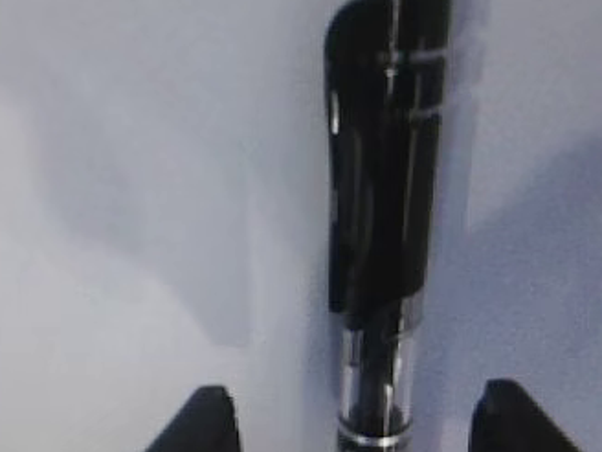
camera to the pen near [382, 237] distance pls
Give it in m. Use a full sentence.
The pen near [382, 237] lies at roughly 0.123 m from the camera.
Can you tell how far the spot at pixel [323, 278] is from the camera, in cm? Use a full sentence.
The distance between the lens and the spot at pixel [323, 278] is 13.7 cm.
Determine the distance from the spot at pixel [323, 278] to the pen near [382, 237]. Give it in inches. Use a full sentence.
As the crow flies, the spot at pixel [323, 278] to the pen near [382, 237] is 0.7 in.
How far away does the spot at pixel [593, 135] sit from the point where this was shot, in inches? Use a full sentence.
The spot at pixel [593, 135] has a depth from the camera of 4.9 in.
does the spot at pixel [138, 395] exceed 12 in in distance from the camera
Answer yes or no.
No.
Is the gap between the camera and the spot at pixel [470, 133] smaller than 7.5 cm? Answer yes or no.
No.
